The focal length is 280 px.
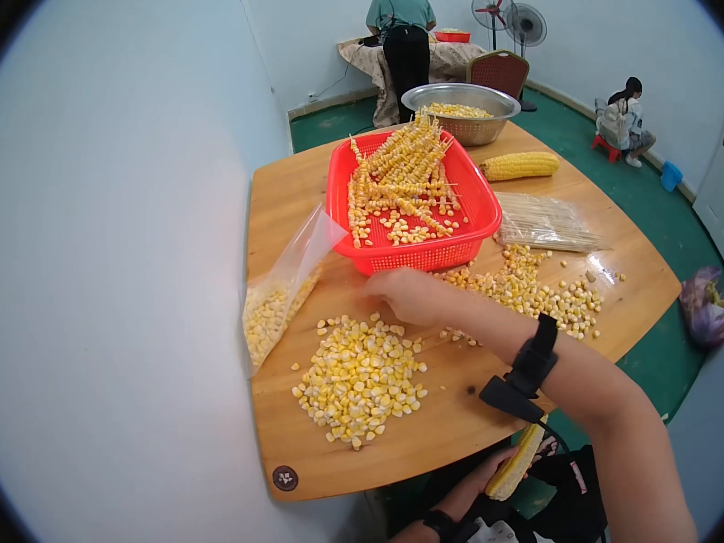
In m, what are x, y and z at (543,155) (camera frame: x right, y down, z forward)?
(0.387, -0.250, 0.465)

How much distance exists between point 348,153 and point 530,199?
1.204ft

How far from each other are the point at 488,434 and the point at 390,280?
21.6cm

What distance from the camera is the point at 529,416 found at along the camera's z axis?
21.5 cm

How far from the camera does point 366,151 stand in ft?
1.74

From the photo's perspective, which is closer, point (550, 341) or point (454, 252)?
point (550, 341)

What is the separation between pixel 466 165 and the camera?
42.3 centimetres

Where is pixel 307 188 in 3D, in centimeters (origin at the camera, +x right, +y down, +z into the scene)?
(-12.7, -19.2, 61.7)

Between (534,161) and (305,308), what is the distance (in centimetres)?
52.6

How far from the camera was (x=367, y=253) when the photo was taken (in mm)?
352

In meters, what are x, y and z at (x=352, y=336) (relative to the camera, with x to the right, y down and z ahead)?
(-0.012, 0.082, 0.348)

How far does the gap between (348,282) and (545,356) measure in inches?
12.14

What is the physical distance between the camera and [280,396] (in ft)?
1.05

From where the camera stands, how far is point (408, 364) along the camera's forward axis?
0.32 m

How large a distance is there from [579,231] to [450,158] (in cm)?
27.5

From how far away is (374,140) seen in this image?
1.726 ft

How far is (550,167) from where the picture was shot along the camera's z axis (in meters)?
0.47

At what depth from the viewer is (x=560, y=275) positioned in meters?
0.36

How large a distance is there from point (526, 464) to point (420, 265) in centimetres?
41.9
